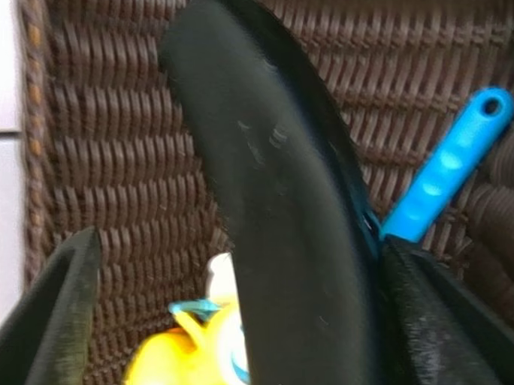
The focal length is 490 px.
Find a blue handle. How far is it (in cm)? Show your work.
Location: (484, 120)
Edges: (431, 155), (465, 179)
Size in pixels = √((465 − 431)² + (179 − 155)²) = 42 px
Real size ≈ 1.5 cm
Distance = focal length × real size / size in pixels = 490 × 1.5 / 42 = 17.5 cm
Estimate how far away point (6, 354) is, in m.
0.090
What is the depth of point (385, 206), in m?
0.203
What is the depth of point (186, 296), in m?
0.273
